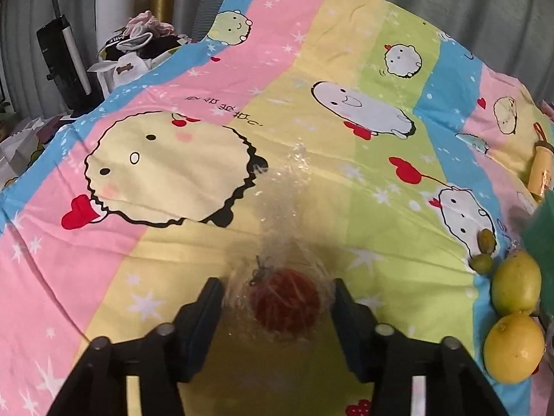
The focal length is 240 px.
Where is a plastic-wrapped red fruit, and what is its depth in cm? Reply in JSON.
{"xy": [286, 298], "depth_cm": 10.4}
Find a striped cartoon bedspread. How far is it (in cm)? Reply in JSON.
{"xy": [135, 207], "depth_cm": 13.7}
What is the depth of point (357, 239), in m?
0.15
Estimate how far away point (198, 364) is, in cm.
7.1
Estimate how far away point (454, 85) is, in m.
0.32
